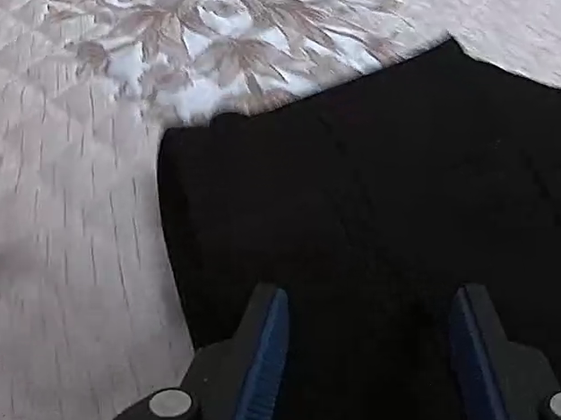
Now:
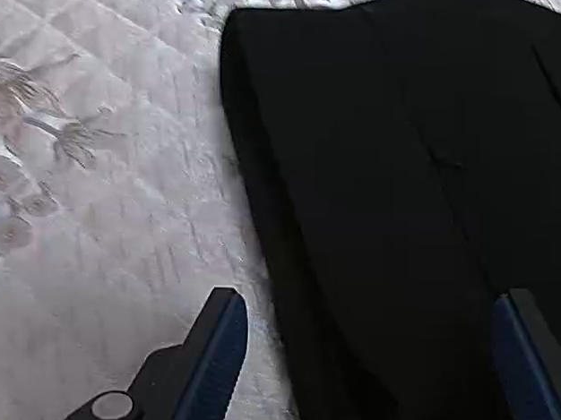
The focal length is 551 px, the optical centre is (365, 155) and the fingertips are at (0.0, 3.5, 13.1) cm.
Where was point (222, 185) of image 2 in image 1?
[166, 336]
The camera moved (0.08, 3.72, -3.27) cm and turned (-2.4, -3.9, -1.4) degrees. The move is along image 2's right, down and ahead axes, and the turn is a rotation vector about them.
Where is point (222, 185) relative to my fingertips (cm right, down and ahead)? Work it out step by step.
Same point in image 1: (166, 336)
Lens distortion: too large to triangulate
Depth: about 19.4 cm
Right of the camera = (x - centre x) * depth / focal length = (222 - 365) * 19.4 / 551 = -5.0 cm
Down from the camera = (y - centre y) * depth / focal length = (185 - 155) * 19.4 / 551 = 1.1 cm
From the fingertips = (right, down, depth) - fingertips = (-5.0, 1.1, 19.4) - (0.0, 3.5, 13.1) = (-5.0, -2.4, 6.3) cm
If I closed now, would that point be between the fingertips? no
